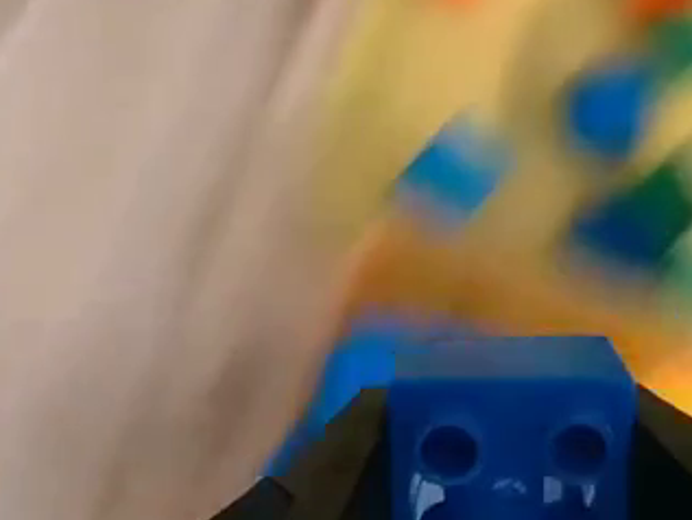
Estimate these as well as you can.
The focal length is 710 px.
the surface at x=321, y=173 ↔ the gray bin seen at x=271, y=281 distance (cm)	Not found
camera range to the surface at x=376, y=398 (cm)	10.1
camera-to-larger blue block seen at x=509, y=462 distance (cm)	8.5
